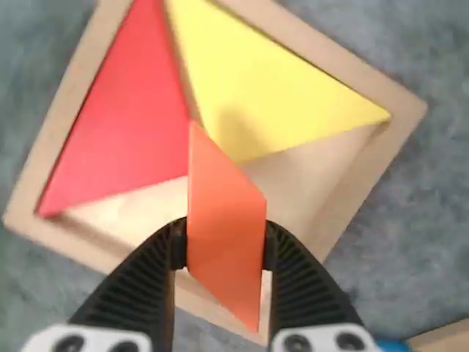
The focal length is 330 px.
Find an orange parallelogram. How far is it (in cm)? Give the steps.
Position in the image: (223, 219)
Opposite edges: (187, 224), (265, 226)
Span in the image = √((265 − 187)² + (226 − 224)²) = 78 px
True span ≈ 2.6 cm
Depth = focal length × true span / span in the image = 330 × 2.6 / 78 = 11.0 cm
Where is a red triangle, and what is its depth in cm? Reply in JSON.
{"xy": [124, 139], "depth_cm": 12.1}
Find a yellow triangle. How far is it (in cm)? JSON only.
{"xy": [256, 95], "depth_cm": 12.0}
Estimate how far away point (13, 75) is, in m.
0.125
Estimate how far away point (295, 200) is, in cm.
13.8
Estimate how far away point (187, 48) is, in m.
0.115
